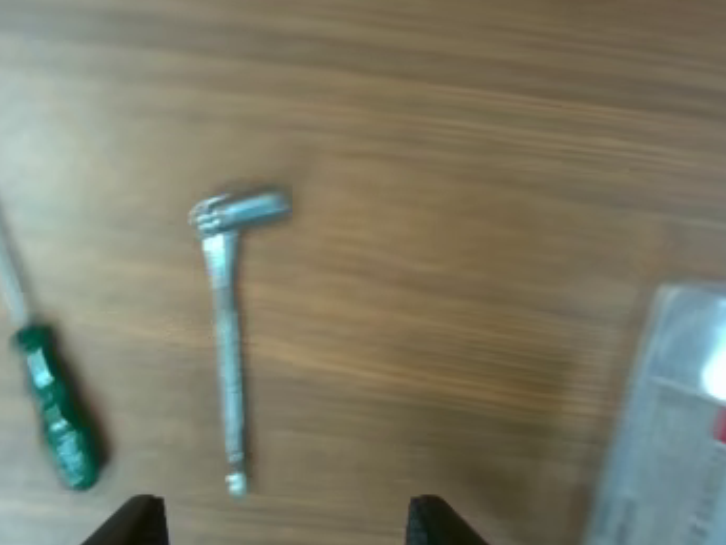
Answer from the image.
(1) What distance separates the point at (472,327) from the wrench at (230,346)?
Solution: Around 10.9 cm.
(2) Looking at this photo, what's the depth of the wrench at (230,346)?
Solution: 29.7 cm or so.
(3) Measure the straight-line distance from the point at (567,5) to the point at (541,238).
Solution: About 10.2 cm apart.
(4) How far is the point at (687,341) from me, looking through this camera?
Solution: I'd estimate 32.8 cm.
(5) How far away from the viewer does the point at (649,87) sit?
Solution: It's about 31.6 cm away.
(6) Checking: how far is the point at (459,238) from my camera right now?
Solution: I'd estimate 30.9 cm.
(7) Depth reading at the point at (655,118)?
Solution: Close to 31.8 cm.
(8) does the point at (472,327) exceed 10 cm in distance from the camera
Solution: yes
